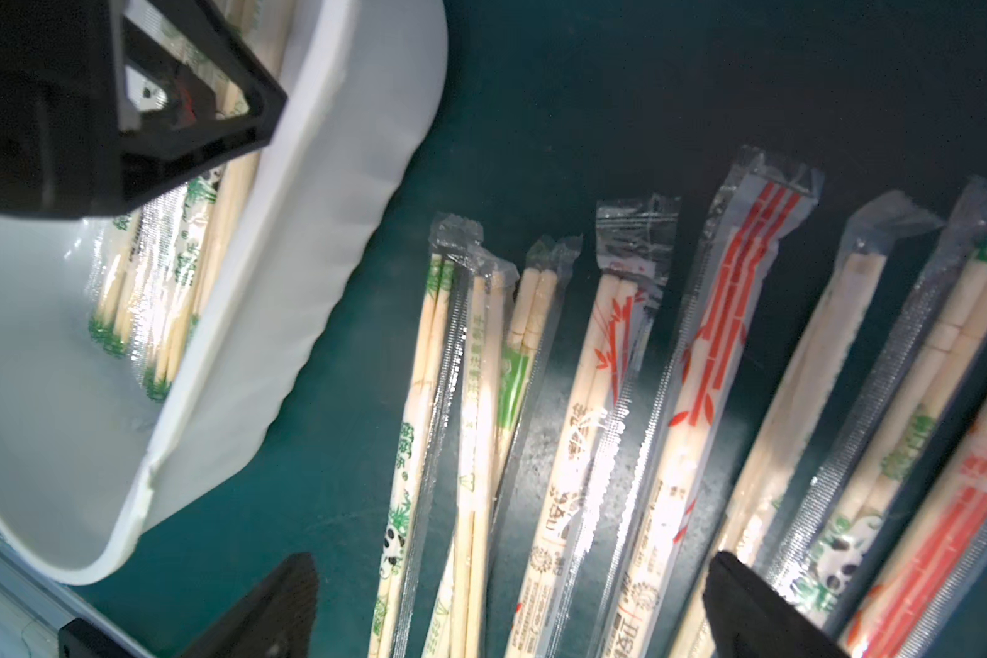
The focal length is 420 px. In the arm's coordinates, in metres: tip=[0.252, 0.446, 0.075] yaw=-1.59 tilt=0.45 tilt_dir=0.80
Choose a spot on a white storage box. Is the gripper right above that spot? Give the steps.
White storage box: at (76, 466)
Spot straight below the gripper: (558, 475)
Error right in the picture ≈ -0.204 m
Error up in the picture ≈ -0.012 m, after correcting for the viewing angle (in raw pixels, the point is above the landing spot)
Picture right, in the arm's axes = (cos(yaw), sin(yaw)) = (cos(-1.59), sin(-1.59)) = (-0.019, -1.000)
Picture up, in the arm's axes = (-sin(yaw), cos(yaw)) = (1.000, -0.019)
Move = error right · picture right + error up · picture up = -0.204 · (-0.019, -1.000) + (-0.012) · (1.000, -0.019) = (-0.008, 0.204) m
New position = tip + move = (0.252, 0.446) + (-0.008, 0.204) = (0.244, 0.650) m
Distance to move = √((-0.008)² + 0.204²) = 0.204 m
Lined up (within 0.02 m)? 0.204 ≥ 0.02, so no
